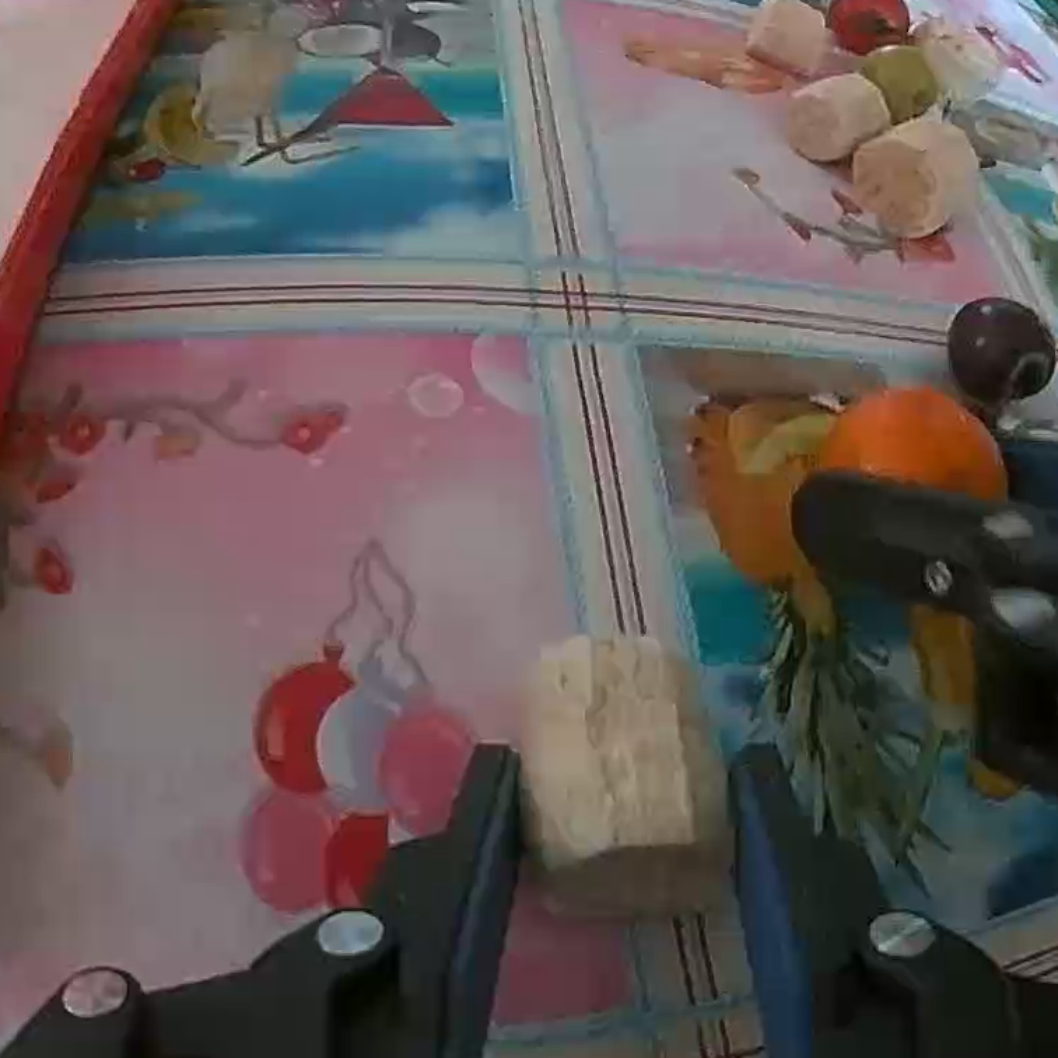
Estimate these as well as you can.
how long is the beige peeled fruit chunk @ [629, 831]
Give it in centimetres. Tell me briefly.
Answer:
Best guess, 4.0cm.
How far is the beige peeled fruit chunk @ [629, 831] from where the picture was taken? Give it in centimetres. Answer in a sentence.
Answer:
Its depth is about 10.5cm.
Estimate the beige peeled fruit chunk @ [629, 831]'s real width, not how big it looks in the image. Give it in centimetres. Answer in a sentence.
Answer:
I'd put it at 2.7cm.
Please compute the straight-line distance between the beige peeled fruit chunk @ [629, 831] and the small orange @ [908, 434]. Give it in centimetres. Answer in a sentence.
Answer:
I'd say 8.5cm.
